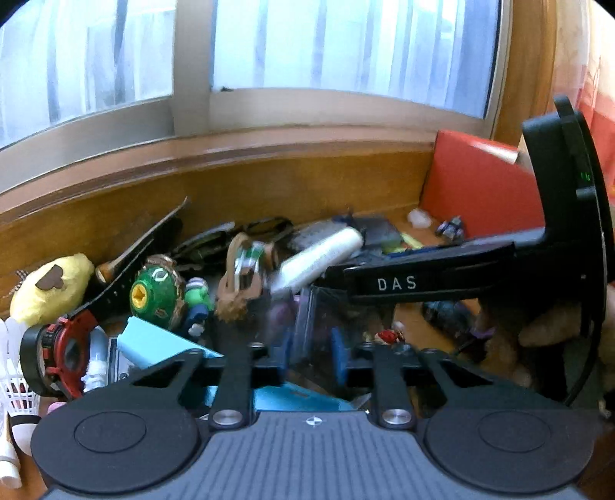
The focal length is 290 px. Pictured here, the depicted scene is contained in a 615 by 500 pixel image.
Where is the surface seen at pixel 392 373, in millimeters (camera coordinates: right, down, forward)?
(24, 34, 83)

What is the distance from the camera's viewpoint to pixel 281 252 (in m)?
0.27

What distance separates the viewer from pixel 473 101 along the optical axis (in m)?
0.54

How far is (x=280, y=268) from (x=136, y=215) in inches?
5.34

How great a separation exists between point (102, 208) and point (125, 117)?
15.0 cm

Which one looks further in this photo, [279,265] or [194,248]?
[279,265]

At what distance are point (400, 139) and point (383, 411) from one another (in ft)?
1.20

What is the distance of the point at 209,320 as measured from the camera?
17.5 centimetres

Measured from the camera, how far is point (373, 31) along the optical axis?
0.35 m

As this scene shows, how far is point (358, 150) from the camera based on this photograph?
12.09 inches

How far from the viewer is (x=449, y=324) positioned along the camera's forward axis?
0.20 metres

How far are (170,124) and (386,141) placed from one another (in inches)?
10.53

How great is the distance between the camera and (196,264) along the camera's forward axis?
204mm

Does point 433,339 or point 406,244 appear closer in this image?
point 433,339

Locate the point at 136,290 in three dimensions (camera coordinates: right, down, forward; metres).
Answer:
(-0.117, 0.017, 0.163)

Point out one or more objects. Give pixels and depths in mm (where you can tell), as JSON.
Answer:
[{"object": "clear dark plastic case", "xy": [307, 327]}, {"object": "yellow plush", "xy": [50, 287]}, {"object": "blue card", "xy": [157, 344], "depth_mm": 144}]

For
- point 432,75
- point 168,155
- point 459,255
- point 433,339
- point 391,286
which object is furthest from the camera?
point 432,75

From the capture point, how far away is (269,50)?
30.2 centimetres
